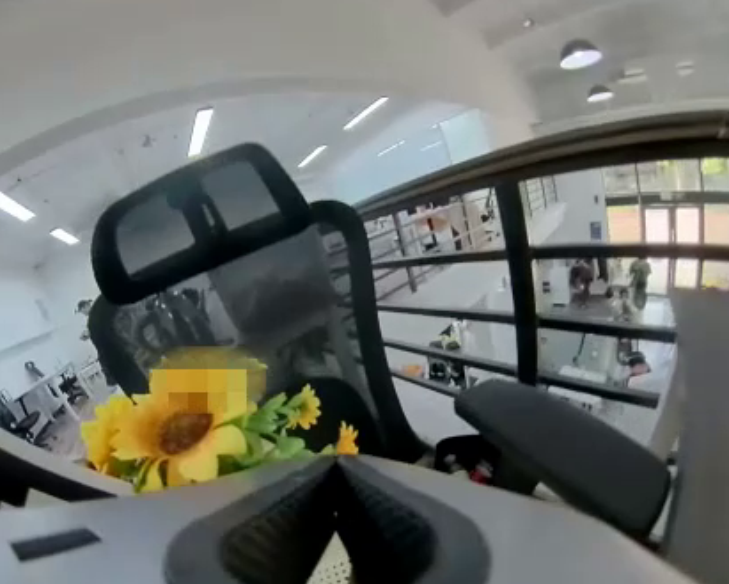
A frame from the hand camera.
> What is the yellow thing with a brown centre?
An artificial-looking sunflower
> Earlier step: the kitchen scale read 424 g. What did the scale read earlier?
The scale read 424 g.
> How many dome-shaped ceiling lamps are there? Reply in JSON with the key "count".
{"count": 2}
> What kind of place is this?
A bright, open office
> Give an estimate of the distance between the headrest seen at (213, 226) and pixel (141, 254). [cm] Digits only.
12.9
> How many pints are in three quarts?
There are six pints in three quarts.
